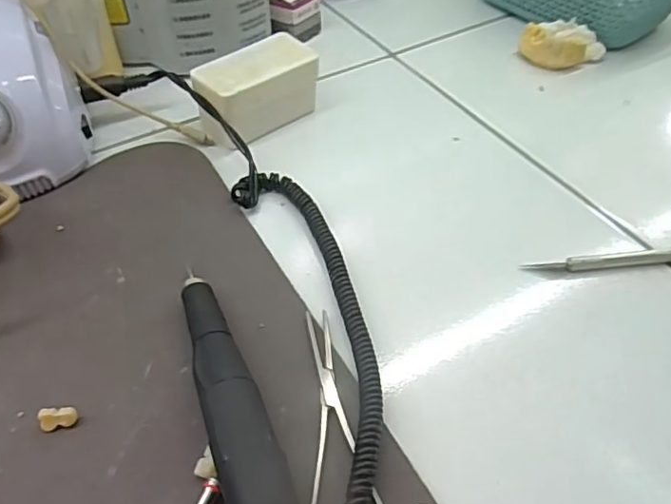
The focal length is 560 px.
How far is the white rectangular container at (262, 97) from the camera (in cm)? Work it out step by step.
Edge pixels: (199, 115), (319, 64)
Actual span ≈ 9.1 cm
Span in the image = √((319 − 199)² + (115 − 64)²) = 130 px
Depth = focal length × actual span ÷ span in the image = 560 × 9.1 ÷ 130 = 39.2 cm
